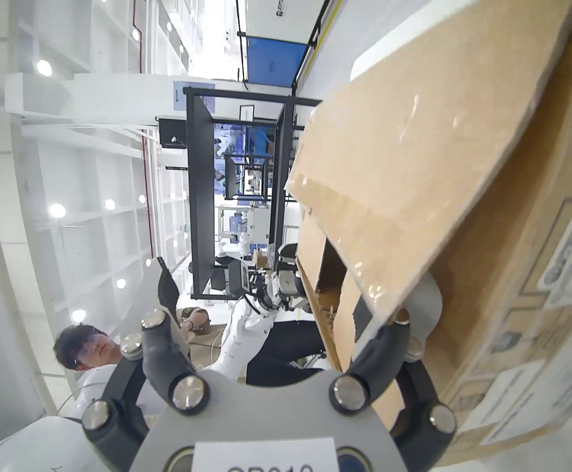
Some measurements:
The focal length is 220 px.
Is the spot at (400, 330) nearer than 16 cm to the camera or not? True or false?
True

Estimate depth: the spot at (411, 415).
The depth is 6.6 cm.

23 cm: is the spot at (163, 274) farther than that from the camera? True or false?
False

